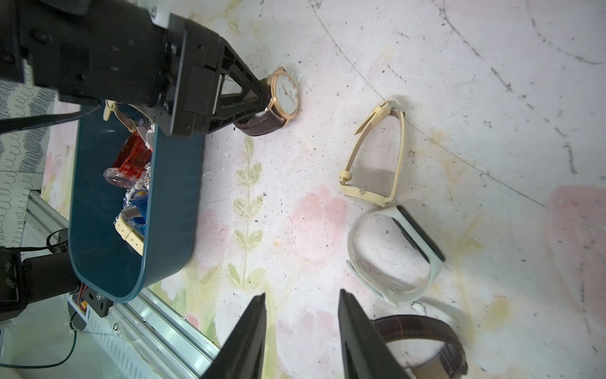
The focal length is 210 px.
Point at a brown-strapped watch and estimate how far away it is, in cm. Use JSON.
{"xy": [281, 111], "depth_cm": 19.4}
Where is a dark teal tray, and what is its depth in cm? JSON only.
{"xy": [110, 267], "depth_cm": 24.9}
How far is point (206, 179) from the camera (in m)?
0.26
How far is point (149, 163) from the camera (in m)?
0.26
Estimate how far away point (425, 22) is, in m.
0.17
